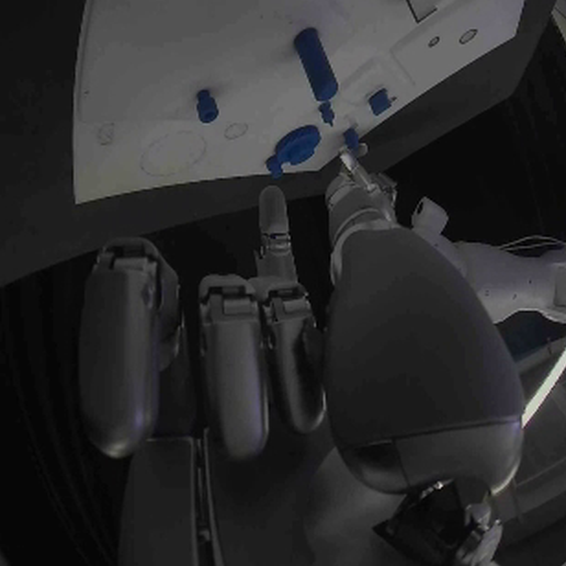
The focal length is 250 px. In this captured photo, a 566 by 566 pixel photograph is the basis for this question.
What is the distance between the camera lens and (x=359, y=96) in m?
0.243

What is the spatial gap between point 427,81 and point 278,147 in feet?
0.729

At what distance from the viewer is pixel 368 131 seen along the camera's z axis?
35.3cm

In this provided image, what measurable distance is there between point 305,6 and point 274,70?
1.97 inches

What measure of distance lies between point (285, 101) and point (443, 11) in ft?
0.535

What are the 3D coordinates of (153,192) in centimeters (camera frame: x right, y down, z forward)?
(-15.8, -8.3, 27.0)

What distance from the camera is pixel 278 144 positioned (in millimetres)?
288

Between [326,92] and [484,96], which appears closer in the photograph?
[326,92]

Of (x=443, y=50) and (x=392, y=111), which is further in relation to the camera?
(x=392, y=111)

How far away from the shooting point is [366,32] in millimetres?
151

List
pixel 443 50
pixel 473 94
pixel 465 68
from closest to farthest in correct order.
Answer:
pixel 443 50 → pixel 465 68 → pixel 473 94

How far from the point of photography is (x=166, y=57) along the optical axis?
10.7 cm

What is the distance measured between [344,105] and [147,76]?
0.221m

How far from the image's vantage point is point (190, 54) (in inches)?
4.43

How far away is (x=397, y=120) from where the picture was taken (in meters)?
0.363

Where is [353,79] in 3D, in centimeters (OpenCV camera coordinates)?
(6.8, -16.8, 21.1)

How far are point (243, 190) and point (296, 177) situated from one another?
111mm

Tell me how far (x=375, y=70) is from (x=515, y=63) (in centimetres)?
35.9

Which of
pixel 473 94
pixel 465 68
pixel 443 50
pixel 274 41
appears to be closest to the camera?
pixel 274 41

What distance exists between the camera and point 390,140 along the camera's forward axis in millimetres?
451

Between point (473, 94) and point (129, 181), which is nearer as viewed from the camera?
point (129, 181)

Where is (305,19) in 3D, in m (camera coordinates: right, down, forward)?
(0.008, -0.130, 0.116)

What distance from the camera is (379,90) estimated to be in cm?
23.8
